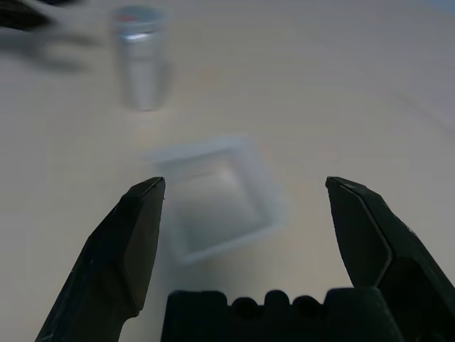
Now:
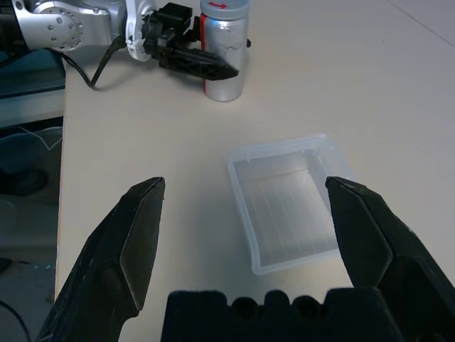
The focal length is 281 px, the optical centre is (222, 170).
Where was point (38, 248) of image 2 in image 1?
out of view
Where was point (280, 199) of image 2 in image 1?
[204, 197]
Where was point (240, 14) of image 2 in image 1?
[152, 27]
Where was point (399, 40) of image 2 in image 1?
[305, 51]
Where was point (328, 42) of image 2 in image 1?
[243, 54]
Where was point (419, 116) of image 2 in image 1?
[324, 113]
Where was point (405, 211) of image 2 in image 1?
[316, 195]
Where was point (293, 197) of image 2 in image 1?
[217, 194]
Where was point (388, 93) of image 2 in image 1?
[297, 96]
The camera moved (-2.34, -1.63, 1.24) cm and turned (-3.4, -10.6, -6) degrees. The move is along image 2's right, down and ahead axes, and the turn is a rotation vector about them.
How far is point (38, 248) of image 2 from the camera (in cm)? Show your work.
In image 1: out of view, so can't triangulate
Estimated depth ≈ 42.4 cm
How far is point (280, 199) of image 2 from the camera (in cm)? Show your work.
In image 1: (204, 197)
Lens distortion: small
Without the rotation = (204, 197) rotated by (3.4, 10.6, 6) degrees = (254, 181)
Shift in x = 254 - 280 = -26 px
Pixels from centre = 254 - 222 = 32 px
Depth = (focal length * move right - pixels from centre * move ahead) / shift = (281 * (-2.34) - 32 * 1.24) / (-26) = (-657.54 - 39.68) / (-26) = -697.22 / (-26) = 26.8 cm
